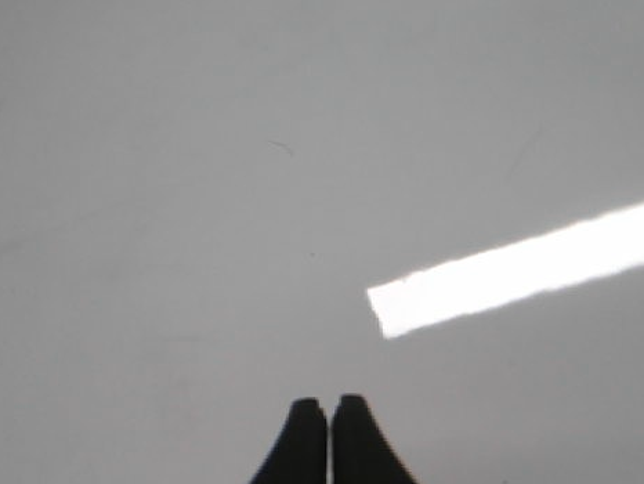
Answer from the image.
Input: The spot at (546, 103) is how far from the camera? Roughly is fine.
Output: 10 inches.
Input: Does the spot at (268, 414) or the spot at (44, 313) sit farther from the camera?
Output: The spot at (44, 313).
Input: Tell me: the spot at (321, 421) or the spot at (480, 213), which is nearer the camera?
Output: The spot at (321, 421) is in front.
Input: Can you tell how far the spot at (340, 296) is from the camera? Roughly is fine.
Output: Around 10 inches.
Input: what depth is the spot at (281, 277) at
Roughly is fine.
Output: Its depth is about 11 inches.
